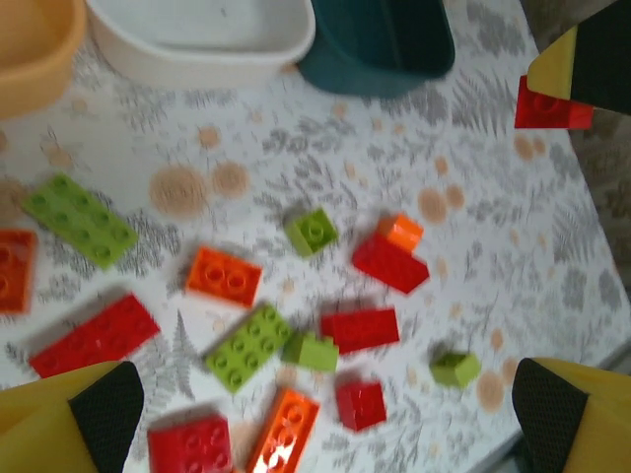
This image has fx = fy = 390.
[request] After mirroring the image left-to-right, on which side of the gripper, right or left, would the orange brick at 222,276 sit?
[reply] right
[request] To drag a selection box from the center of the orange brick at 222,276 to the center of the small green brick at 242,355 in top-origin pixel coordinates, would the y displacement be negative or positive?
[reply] positive
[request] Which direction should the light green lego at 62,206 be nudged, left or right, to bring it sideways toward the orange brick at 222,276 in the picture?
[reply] right
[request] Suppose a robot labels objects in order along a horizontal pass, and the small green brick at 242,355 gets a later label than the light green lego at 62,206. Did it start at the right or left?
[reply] left
